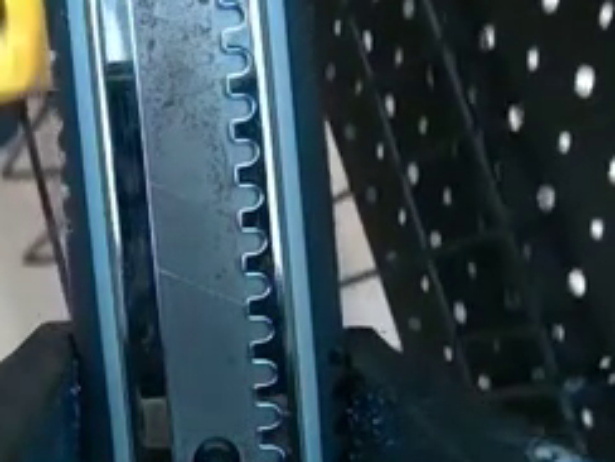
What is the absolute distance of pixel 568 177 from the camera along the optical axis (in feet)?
0.828

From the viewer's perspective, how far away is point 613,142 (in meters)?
0.239

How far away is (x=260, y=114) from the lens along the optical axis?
3.74 inches

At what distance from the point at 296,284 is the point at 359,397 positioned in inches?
0.56

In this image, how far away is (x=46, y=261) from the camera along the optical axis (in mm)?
298

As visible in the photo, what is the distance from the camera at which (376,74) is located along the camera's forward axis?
0.313 metres

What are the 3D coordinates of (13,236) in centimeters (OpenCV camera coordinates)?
(-11.1, 0.2, 29.3)

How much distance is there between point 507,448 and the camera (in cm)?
7.6

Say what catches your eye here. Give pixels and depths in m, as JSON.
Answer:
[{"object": "silver utility knife", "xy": [185, 147], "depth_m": 0.093}]

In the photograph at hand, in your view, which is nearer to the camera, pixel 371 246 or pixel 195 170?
pixel 195 170

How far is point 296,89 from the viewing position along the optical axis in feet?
0.315

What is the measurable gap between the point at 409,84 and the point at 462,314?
0.081 m

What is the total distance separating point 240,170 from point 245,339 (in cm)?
1.9

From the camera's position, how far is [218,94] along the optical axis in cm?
9.4

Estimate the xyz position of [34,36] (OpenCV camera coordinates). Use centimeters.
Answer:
(-6.5, -4.6, 18.4)

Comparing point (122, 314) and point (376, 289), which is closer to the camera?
point (122, 314)

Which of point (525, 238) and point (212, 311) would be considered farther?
point (525, 238)
